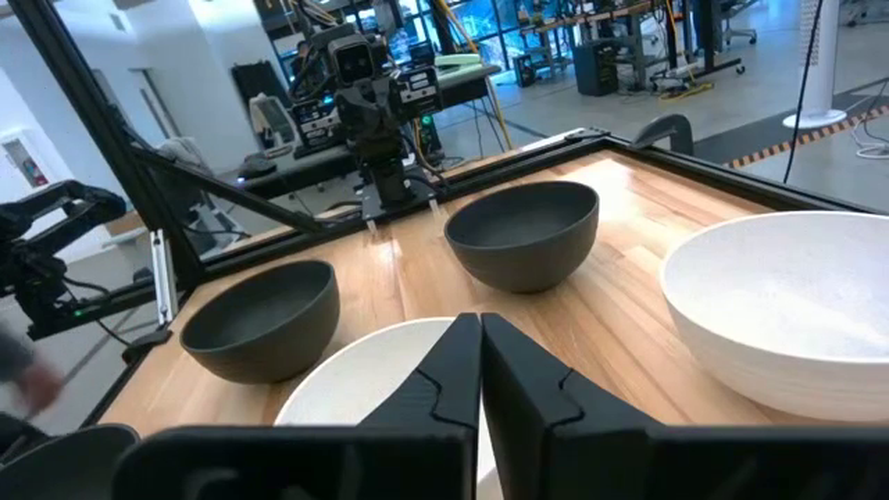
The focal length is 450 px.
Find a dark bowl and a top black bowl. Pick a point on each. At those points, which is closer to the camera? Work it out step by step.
Dark bowl: pixel (550, 210), depth ≈ 49.8 cm
Top black bowl: pixel (63, 471), depth ≈ 31.5 cm
Comparison: 31.5 < 49.8
Answer: top black bowl
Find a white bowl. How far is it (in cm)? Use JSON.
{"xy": [775, 278], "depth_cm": 30.8}
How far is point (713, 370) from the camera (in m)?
0.26
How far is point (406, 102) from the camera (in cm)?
57.0
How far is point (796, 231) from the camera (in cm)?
29.8
